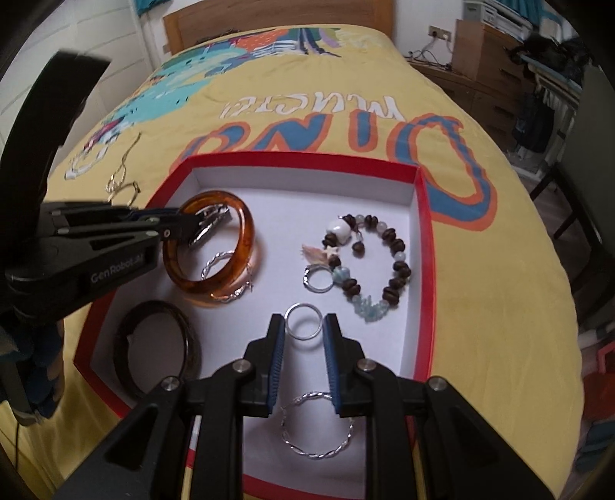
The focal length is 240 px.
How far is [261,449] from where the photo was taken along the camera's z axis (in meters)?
0.095

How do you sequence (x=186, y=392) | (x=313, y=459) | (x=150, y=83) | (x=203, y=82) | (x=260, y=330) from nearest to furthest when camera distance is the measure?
(x=186, y=392), (x=313, y=459), (x=260, y=330), (x=203, y=82), (x=150, y=83)

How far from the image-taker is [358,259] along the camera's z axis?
150mm

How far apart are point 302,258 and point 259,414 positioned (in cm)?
10.6

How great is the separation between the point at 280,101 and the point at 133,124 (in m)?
0.385

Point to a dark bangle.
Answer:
(157, 346)

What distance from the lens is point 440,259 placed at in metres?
0.146

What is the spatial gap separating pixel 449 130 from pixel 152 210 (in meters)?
0.358

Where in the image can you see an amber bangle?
[246, 246]

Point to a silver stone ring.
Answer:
[318, 278]

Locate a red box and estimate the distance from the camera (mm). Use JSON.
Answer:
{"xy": [423, 239], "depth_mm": 126}

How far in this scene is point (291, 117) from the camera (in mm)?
262

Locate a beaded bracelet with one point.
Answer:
(384, 262)

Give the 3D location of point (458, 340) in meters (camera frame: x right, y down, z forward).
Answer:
(0.094, 0.050, 0.115)

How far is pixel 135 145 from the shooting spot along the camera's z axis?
29.8 cm

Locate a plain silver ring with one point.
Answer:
[303, 321]

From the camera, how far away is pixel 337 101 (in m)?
0.296

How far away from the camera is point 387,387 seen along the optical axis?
6.5cm

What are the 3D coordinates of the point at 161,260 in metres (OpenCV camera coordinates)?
(-0.116, 0.002, 0.166)

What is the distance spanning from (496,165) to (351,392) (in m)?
0.325

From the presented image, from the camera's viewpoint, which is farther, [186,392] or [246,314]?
[246,314]

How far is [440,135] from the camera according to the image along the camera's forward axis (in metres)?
0.235

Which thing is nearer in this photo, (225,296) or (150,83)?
(225,296)
